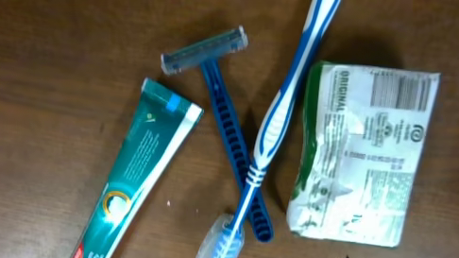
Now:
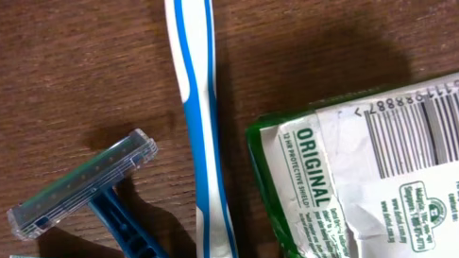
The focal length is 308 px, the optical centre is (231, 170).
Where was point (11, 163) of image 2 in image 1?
[162, 25]
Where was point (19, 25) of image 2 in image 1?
out of view
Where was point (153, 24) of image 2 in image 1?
out of view
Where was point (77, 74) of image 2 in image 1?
out of view
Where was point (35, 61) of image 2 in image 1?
out of view
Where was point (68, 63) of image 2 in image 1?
out of view
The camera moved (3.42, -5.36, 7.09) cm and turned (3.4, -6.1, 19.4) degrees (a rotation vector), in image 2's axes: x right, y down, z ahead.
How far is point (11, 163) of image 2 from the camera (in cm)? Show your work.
Same point in image 1: (162, 25)
Lens distortion: small
Corrected for the turn = (162, 25) rotated by (-3.4, 6.1, -19.4) degrees = (157, 74)
Parallax in x = 157 - 11 = 146 px
Pixels from centre = 157 - 231 = -74 px
Depth = (focal length * move right - pixels from centre * move ahead) / parallax = (308 * 3.42 - (-74) * 7.09) / 146 = (1053.36 - (-524.66)) / 146 = 1578.02 / 146 = 10.8 cm
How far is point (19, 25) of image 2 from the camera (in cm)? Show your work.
Same point in image 1: out of view, so can't triangulate
Depth ~ 9.8 cm
